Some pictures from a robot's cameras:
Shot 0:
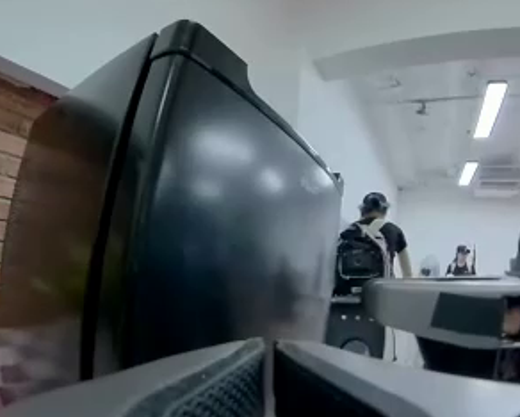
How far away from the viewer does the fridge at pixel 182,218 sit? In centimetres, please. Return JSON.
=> {"result_cm": 16.6}
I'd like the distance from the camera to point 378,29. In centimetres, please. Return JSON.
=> {"result_cm": 118.3}
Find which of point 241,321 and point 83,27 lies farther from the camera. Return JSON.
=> {"result": "point 83,27"}
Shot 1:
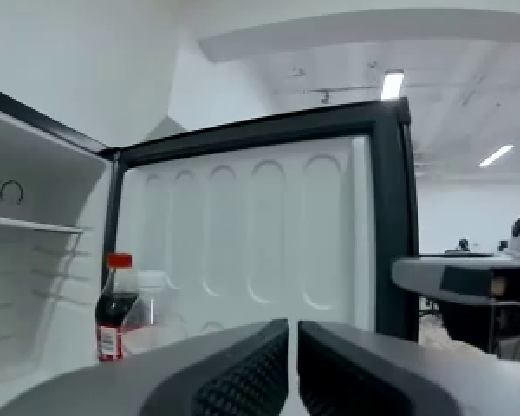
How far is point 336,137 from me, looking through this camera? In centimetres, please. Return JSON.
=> {"result_cm": 22.0}
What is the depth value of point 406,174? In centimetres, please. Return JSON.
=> {"result_cm": 20.3}
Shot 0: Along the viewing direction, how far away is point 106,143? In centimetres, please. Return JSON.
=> {"result_cm": 17.5}
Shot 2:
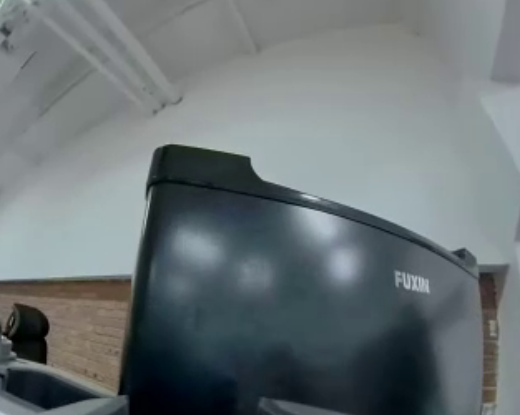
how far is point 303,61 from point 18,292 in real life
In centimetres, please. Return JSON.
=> {"result_cm": 345.2}
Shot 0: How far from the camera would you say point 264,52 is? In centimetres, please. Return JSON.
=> {"result_cm": 134.8}
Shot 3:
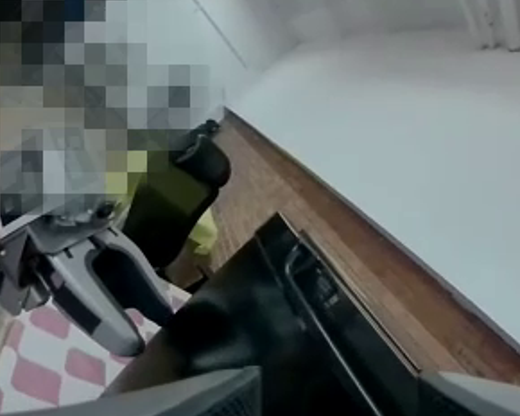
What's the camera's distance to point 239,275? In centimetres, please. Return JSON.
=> {"result_cm": 16.6}
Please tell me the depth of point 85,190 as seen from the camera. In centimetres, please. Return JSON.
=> {"result_cm": 22.8}
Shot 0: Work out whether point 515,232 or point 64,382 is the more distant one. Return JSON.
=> {"result": "point 515,232"}
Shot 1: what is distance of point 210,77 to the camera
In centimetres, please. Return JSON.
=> {"result_cm": 142.7}
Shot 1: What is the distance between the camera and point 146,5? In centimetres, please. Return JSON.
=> {"result_cm": 113.7}
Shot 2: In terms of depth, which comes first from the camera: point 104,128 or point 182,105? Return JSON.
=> {"result": "point 182,105"}
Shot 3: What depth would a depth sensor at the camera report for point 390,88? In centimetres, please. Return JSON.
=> {"result_cm": 158.2}
